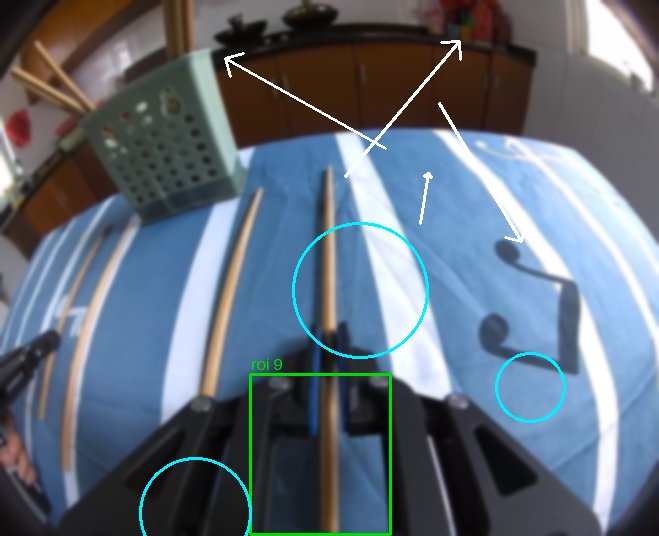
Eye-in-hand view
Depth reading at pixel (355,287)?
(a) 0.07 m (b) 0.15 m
b
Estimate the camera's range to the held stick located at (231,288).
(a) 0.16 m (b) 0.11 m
a
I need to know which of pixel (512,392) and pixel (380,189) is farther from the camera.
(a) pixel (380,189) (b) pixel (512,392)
a
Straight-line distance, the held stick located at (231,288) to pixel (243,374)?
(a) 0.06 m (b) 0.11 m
a
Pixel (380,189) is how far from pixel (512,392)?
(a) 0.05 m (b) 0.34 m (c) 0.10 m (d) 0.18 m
d
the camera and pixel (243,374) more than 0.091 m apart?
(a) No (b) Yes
b
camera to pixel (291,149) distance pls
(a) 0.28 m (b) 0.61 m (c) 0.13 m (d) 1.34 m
a
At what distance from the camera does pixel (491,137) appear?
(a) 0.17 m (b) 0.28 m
b
